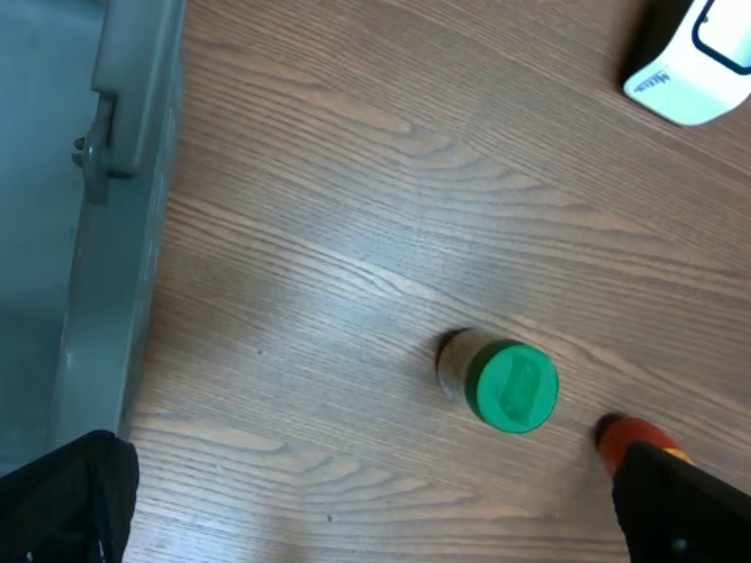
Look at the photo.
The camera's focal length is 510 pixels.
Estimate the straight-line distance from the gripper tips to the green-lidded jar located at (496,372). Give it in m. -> 0.281 metres
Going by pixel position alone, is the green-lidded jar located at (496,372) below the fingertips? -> no
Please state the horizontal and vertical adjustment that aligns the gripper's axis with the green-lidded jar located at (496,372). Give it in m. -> right by 0.089 metres / down by 0.144 metres
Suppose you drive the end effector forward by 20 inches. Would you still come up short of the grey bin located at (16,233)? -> no
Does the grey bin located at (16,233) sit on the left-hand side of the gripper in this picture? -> yes
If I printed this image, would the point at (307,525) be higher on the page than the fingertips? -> no
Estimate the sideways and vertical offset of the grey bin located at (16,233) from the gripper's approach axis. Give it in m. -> left by 0.254 metres / down by 0.054 metres
